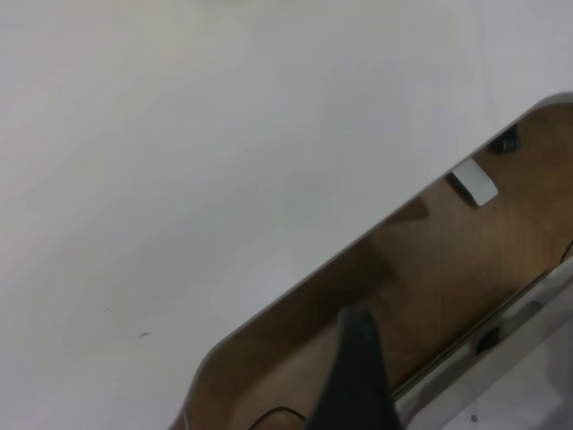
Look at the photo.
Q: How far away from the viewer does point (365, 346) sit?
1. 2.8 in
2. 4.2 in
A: 2
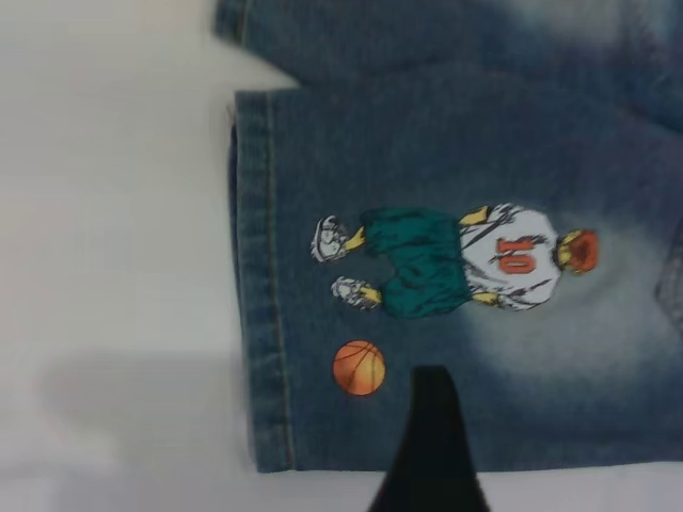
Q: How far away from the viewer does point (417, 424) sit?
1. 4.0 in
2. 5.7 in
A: 1
